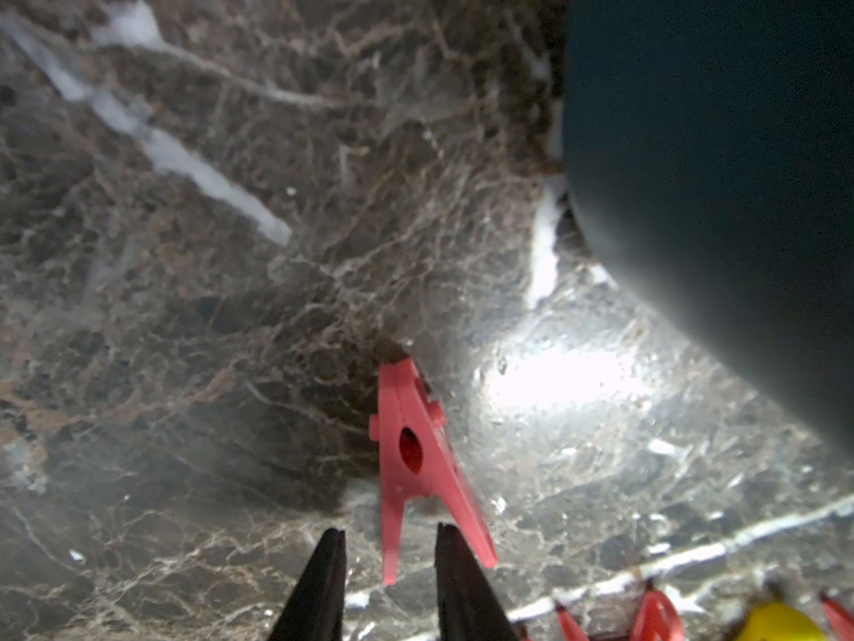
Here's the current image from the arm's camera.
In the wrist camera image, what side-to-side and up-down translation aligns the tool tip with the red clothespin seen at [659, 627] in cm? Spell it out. right by eight centimetres, then down by three centimetres
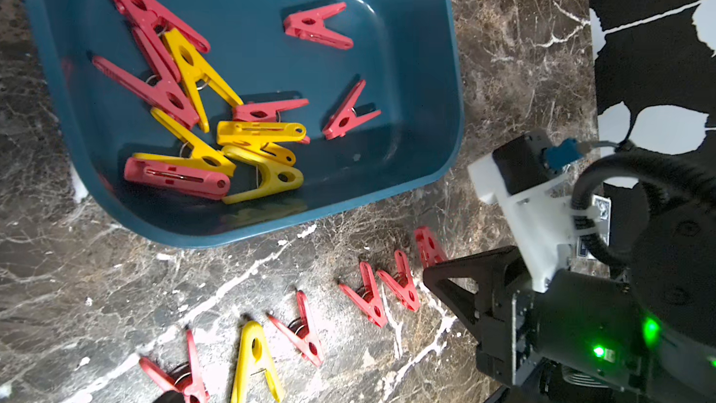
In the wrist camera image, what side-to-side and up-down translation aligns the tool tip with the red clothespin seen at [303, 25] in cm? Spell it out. left by three centimetres, then up by ten centimetres
